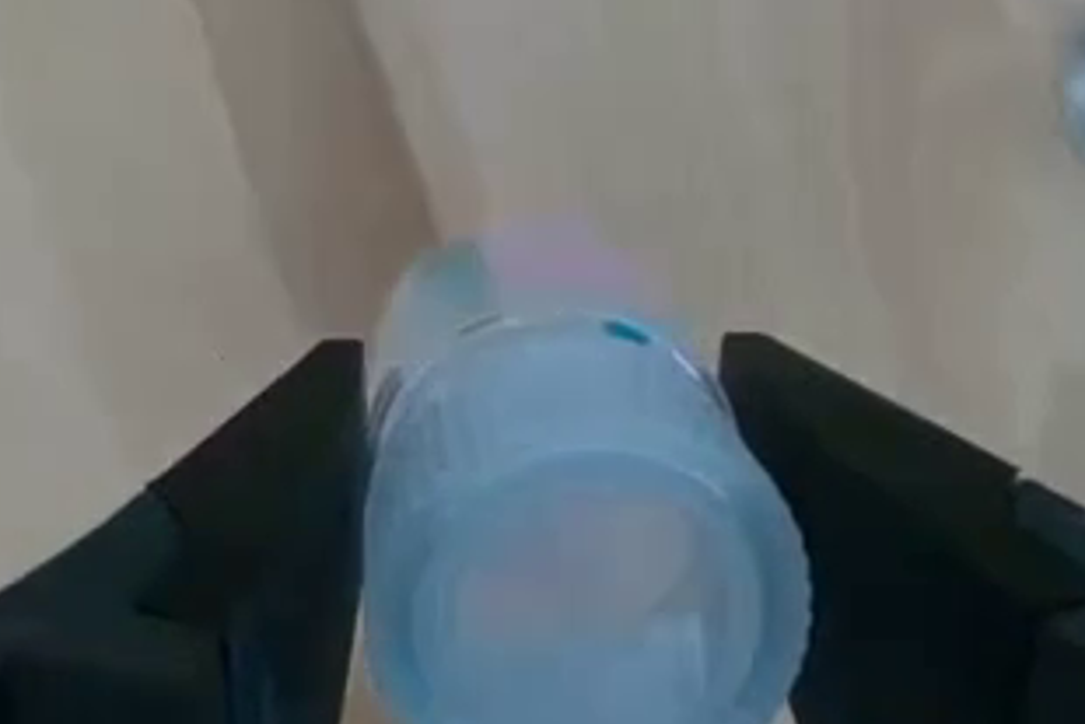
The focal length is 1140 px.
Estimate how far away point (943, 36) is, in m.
0.191
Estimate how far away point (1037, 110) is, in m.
0.191
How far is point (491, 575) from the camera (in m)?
0.078
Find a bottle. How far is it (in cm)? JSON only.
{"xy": [582, 554], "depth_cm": 7.9}
